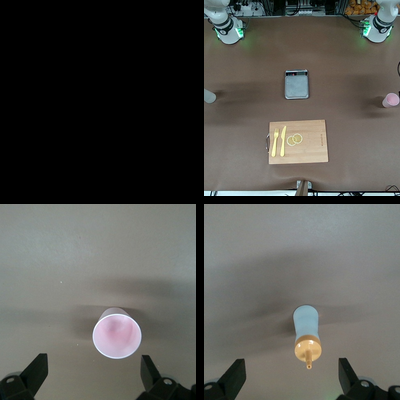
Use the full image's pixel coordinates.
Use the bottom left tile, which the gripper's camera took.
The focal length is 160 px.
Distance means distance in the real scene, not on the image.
distance from the point at (139, 333) to the point at (160, 267) is roughly 5 inches
Measured in 3D, the distance from the point at (91, 371) to the cup at pixel (116, 332) is 5 inches.
Between the point at (139, 333) and the point at (165, 287), the one more in the foreground is the point at (139, 333).
